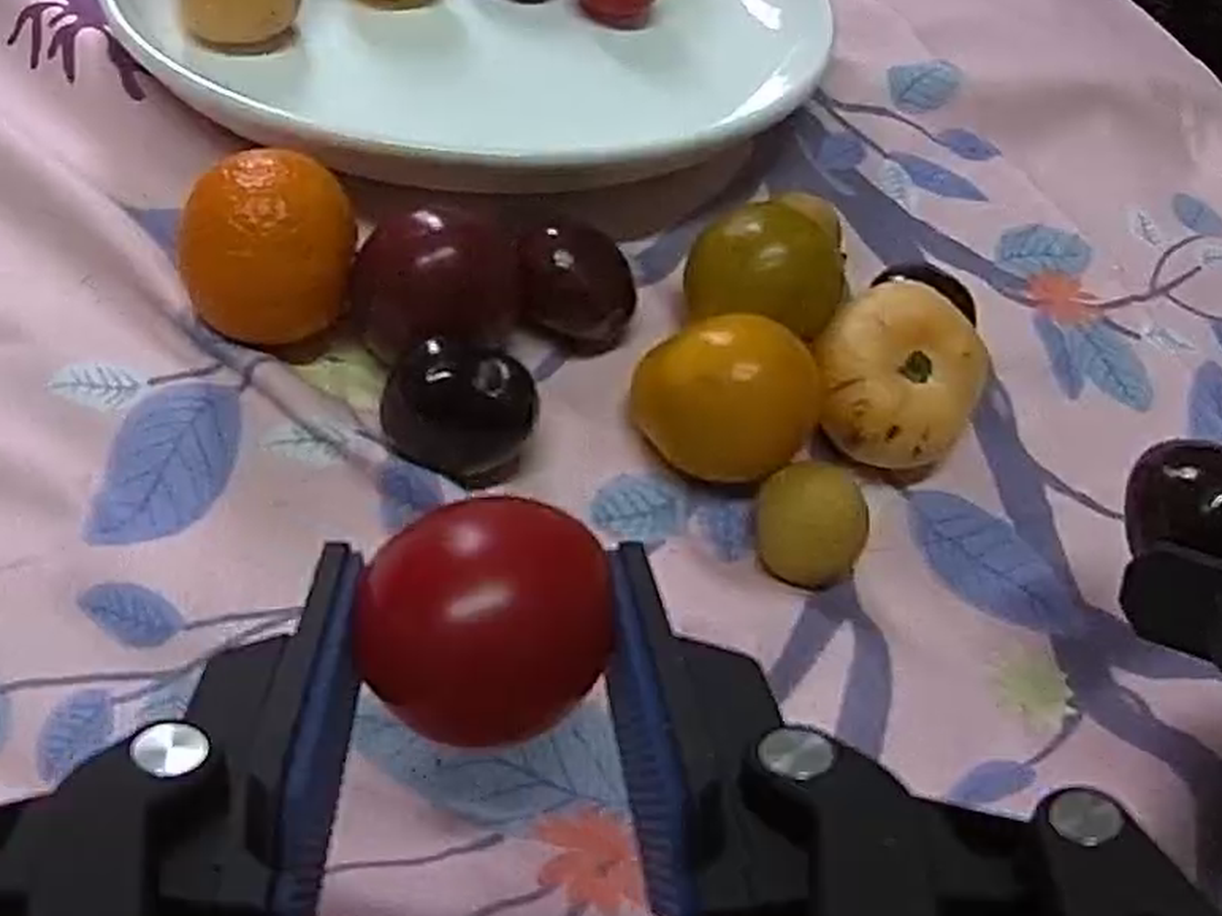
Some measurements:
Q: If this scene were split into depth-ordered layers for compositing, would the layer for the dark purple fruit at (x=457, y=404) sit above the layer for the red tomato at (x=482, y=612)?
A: No.
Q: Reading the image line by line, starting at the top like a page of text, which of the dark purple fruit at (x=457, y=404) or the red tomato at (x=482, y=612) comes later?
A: The red tomato.
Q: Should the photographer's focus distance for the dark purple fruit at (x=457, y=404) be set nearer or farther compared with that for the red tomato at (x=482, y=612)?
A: Farther.
